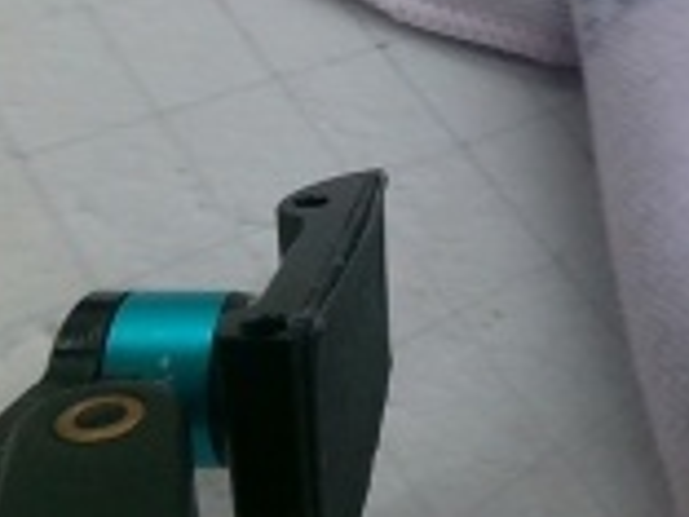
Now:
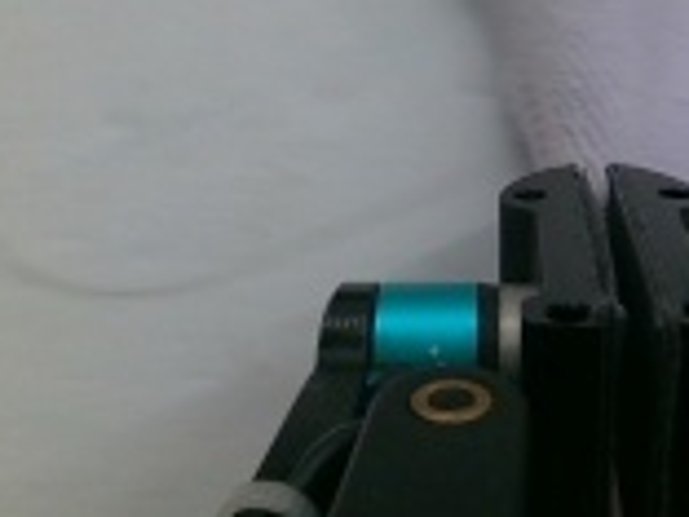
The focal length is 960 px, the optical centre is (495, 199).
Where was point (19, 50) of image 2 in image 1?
out of view
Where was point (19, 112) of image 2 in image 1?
out of view
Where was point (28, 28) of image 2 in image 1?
out of view
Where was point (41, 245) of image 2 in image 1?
out of view
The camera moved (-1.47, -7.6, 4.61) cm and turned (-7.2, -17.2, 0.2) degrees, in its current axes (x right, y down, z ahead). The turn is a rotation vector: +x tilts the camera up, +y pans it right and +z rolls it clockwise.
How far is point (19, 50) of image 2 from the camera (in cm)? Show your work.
Match in image 1: out of view, so can't triangulate
Depth ≈ 13.1 cm
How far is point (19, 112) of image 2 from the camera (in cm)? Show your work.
Match in image 1: out of view, so can't triangulate
Depth ≈ 12.6 cm
